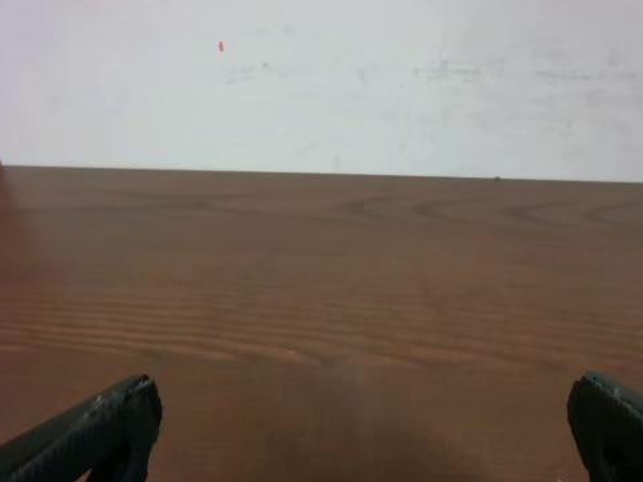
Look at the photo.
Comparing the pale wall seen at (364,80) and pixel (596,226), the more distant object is the pale wall seen at (364,80).
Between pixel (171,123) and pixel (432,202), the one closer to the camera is pixel (432,202).
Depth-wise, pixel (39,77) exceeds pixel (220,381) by 300 mm.
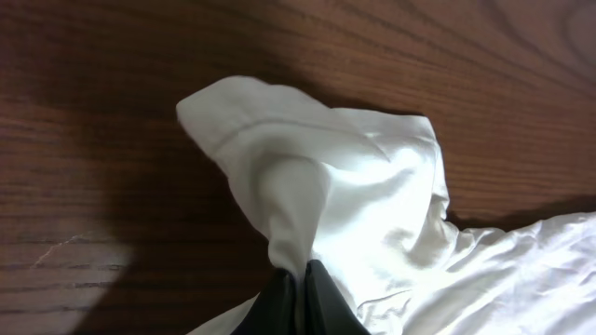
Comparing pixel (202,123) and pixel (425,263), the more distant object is pixel (425,263).
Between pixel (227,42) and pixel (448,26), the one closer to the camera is pixel (227,42).
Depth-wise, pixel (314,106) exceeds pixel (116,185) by 26 mm.
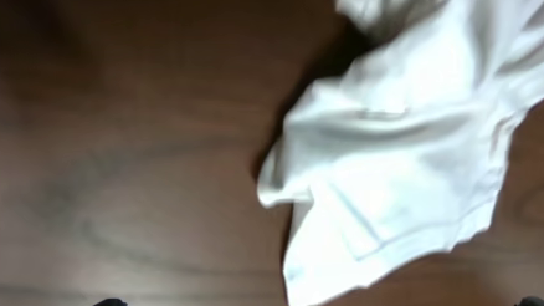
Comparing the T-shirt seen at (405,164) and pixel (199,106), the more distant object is the T-shirt seen at (405,164).
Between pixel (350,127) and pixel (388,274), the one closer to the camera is pixel (350,127).
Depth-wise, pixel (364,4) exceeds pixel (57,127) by 37 mm.
